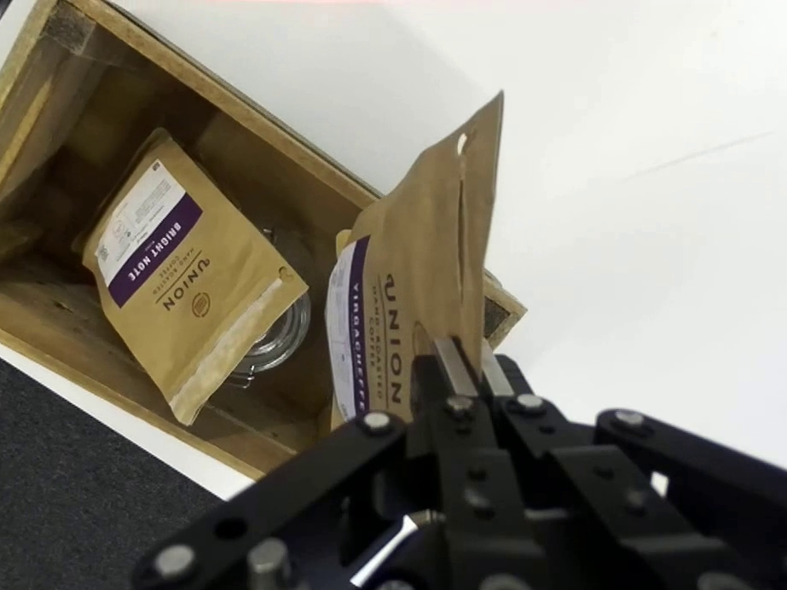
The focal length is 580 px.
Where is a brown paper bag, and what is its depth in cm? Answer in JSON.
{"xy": [198, 282], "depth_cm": 40.8}
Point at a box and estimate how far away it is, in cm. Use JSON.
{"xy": [95, 83], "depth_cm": 46.6}
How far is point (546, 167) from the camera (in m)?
0.521
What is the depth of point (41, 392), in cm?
139.5
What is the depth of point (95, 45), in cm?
35.6
